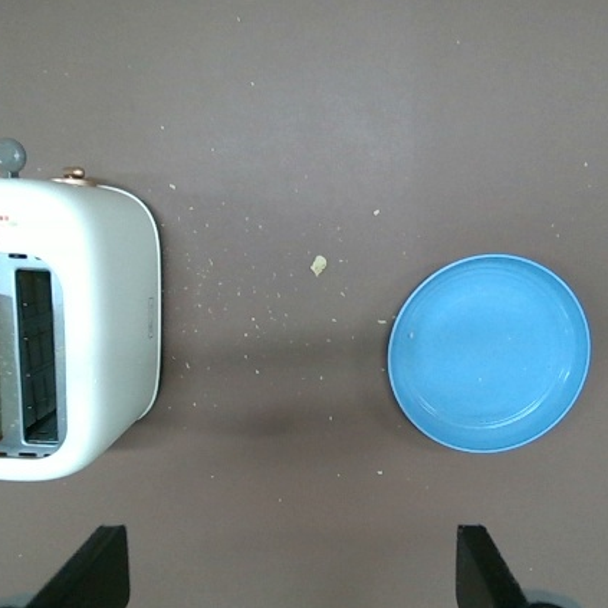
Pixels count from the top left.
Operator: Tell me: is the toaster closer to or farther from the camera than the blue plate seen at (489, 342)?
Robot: closer
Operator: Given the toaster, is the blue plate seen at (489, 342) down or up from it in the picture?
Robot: down
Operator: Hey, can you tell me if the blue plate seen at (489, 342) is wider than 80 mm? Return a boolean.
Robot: true
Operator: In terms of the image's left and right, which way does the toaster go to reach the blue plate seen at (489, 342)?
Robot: right
